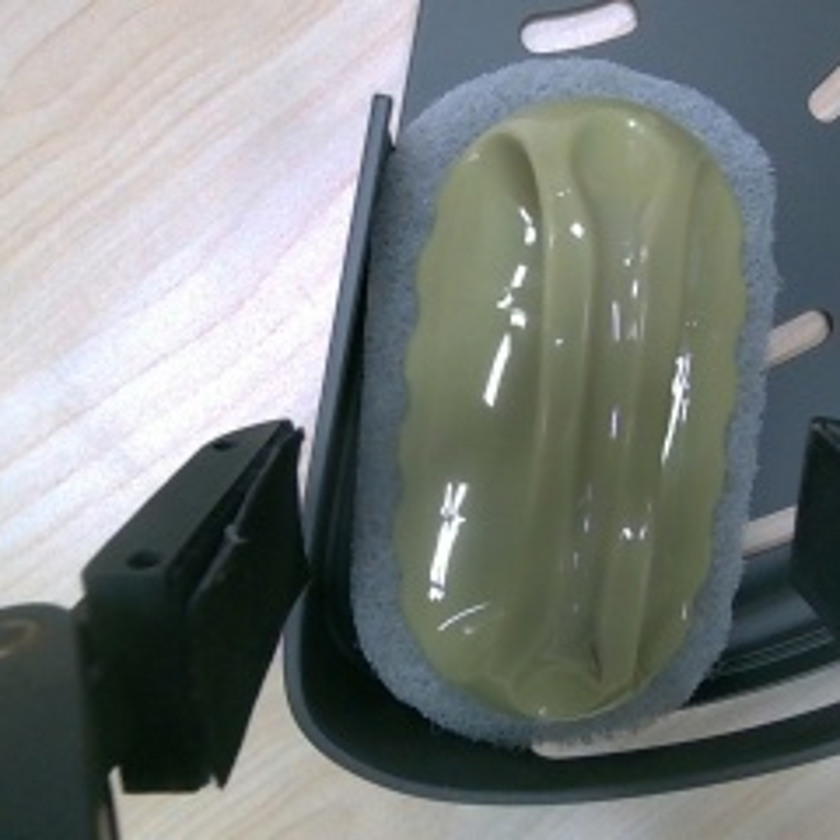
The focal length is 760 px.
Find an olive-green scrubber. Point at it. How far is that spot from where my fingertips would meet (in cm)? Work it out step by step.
Where the fingertips would meet: pixel (541, 470), depth: about 11.4 cm
Olive-green scrubber: pixel (572, 411), depth: about 13.2 cm
Ahead = object depth - fingertip depth = 13.2 - 11.4 = 1.8 cm
Right of the fingertips: about 0.7 cm
Down from the fingertips: about -0.9 cm
Distance = sqrt(ahead^2 + right^2 + down^2) = sqrt(1.8^2 + 0.7^2 + (-0.9)^2) = 2.1 cm
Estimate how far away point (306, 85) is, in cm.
16.4
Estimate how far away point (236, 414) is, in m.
0.17
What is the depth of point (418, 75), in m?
0.16
